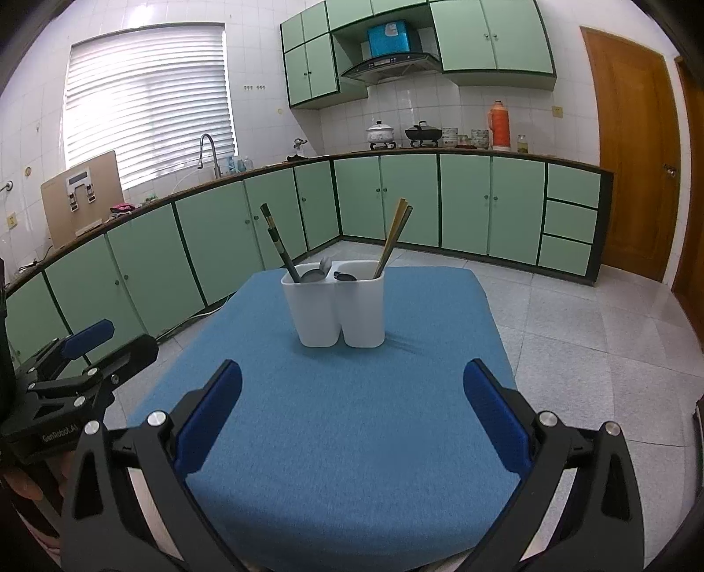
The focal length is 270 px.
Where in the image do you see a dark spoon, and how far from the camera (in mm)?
(345,276), 365 mm

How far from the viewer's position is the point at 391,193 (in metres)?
1.93

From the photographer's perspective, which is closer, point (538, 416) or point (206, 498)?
point (538, 416)

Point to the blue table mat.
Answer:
(334, 418)

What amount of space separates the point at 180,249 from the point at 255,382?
1293mm

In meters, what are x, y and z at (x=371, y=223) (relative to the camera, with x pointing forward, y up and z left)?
(2.179, 0.541, -0.139)

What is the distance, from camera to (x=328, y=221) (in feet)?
7.41

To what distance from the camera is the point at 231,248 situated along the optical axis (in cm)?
156.1

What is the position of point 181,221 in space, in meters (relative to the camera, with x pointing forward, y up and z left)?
(1.261, 0.379, 0.965)

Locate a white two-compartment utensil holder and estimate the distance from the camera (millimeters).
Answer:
[341,306], 393 millimeters

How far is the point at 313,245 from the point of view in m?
2.16

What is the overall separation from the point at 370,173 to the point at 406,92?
90.7 cm

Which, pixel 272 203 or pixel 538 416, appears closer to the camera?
pixel 538 416

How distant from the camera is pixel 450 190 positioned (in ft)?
5.40

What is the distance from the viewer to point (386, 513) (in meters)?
0.20

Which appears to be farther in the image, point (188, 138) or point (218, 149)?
point (218, 149)

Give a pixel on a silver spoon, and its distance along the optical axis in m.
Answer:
(314,273), 0.367 m

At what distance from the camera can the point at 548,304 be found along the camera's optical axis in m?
1.23

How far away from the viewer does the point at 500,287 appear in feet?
4.74

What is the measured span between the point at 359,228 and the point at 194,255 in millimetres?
1368

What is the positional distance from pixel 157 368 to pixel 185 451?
1.51 meters
